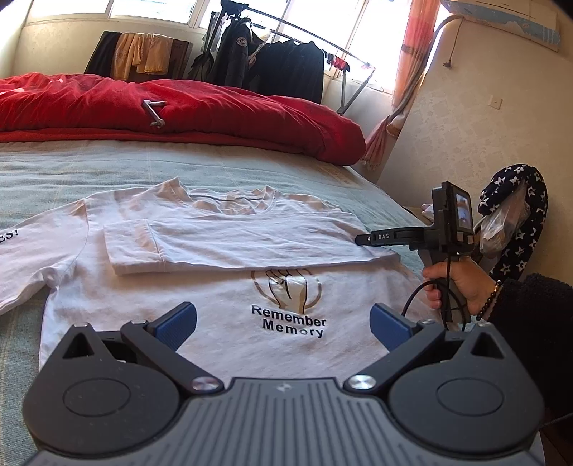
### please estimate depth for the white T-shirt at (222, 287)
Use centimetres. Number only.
24.6

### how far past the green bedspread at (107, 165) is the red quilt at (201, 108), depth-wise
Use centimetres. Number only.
21.8

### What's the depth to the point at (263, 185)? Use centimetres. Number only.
52.4

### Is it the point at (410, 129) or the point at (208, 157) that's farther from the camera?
point at (410, 129)

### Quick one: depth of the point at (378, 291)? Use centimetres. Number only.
32.3

